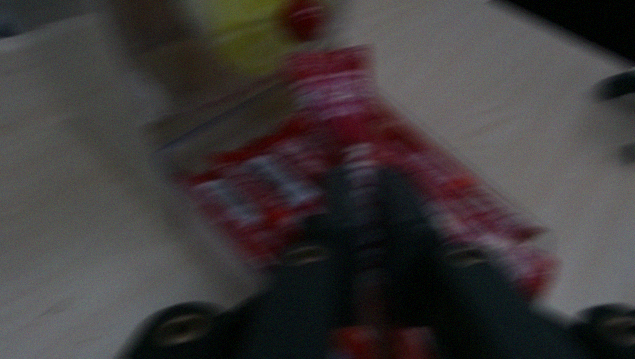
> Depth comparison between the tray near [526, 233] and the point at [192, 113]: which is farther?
tray near [526, 233]
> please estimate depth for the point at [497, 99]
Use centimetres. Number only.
35.9
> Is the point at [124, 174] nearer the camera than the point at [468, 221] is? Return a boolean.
False
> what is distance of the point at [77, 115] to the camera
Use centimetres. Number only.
24.2
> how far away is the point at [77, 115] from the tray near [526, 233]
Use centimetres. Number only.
27.7
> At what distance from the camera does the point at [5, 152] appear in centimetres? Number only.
25.6
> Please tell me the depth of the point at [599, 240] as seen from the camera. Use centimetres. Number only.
26.9
